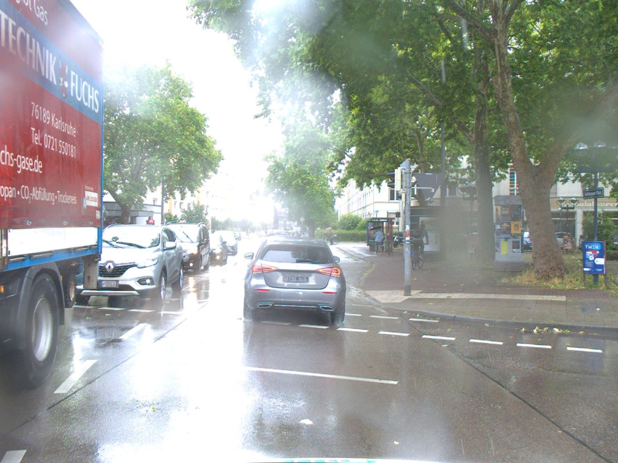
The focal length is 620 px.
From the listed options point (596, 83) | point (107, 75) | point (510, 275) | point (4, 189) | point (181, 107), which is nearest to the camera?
point (4, 189)

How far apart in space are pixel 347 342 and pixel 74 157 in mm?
4891

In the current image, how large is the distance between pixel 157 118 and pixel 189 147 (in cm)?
376

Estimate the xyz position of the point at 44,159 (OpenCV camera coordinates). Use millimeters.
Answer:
(-2497, -645, 5838)

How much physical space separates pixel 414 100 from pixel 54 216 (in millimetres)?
27974

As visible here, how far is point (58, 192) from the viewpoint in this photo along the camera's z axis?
6.25m

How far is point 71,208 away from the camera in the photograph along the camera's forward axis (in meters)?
6.54

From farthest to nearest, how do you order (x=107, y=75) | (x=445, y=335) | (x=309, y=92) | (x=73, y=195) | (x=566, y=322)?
(x=309, y=92), (x=566, y=322), (x=445, y=335), (x=107, y=75), (x=73, y=195)

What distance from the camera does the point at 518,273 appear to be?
76.6ft

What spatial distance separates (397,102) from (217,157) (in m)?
29.9

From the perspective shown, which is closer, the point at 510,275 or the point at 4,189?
the point at 4,189

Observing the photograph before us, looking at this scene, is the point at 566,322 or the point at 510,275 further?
the point at 510,275

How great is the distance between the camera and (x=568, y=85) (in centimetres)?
2790

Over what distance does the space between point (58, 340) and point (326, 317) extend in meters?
4.69

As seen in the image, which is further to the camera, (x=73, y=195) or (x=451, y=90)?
(x=451, y=90)

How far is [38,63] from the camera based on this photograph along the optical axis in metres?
5.61

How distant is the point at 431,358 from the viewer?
805 cm

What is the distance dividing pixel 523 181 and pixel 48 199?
55.4 ft

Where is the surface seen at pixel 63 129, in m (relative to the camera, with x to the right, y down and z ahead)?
(-2.54, -1.01, 6.41)

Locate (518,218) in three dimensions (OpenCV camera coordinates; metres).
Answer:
(7.75, -0.47, 23.22)

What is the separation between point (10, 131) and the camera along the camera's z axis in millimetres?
4956

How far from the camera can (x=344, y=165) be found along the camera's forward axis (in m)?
48.0

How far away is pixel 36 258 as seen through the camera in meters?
5.53
